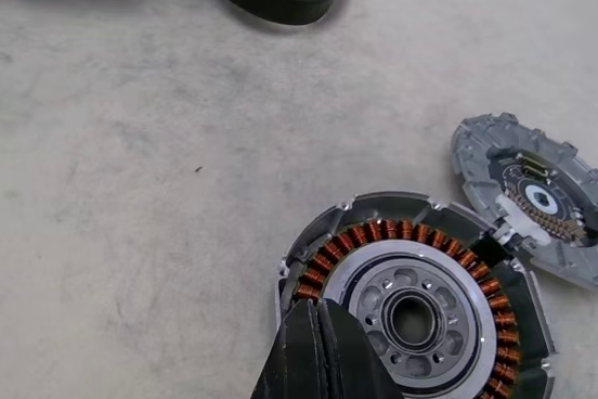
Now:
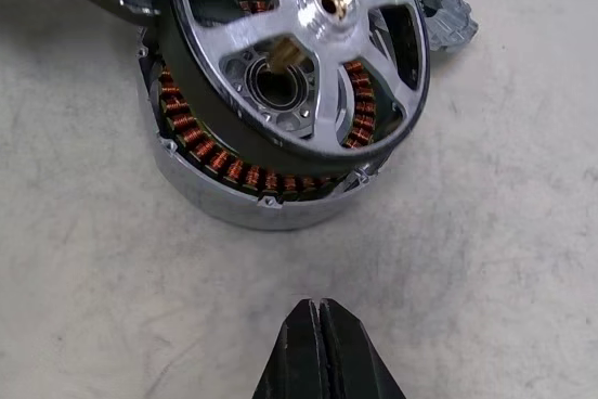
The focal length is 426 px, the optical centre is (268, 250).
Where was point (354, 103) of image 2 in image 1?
[496, 352]
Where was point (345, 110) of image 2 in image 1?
[485, 364]
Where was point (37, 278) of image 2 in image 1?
out of view
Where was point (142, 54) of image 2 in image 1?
[281, 269]
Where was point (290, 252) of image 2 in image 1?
out of view
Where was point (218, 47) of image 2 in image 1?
moved
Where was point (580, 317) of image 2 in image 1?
out of view
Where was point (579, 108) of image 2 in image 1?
out of view
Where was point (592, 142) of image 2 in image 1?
out of view
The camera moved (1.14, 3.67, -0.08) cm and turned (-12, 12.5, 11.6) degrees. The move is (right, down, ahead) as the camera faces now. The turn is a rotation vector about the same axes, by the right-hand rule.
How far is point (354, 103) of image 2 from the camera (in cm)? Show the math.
Match in image 1: (496, 352)
Lens distortion: small
With the camera's turn undone = (496, 352) rotated by (12, -12.5, -11.6) degrees = (390, 223)
Parallax in y = 223 - 103 = 120 px
Pixels from centre = 223 - 250 = -27 px
Depth = (focal length * move down - pixels from centre * move ahead) / parallax = (426 * 3.67 - (-27) * (-0.08)) / 120 = (1563.42 - 2.16) / 120 = 1561.26 / 120 = 13.0 cm
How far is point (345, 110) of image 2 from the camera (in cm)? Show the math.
Match in image 1: (485, 364)
Lens distortion: small
With the camera's turn undone = (485, 364) rotated by (12, -12.5, -11.6) degrees = (383, 235)
Parallax in y = 235 - 110 = 125 px
Pixels from centre = 235 - 250 = -15 px
Depth = (focal length * move down - pixels from centre * move ahead) / parallax = (426 * 3.67 - (-15) * (-0.08)) / 125 = (1563.42 - 1.2) / 125 = 1562.22 / 125 = 12.5 cm
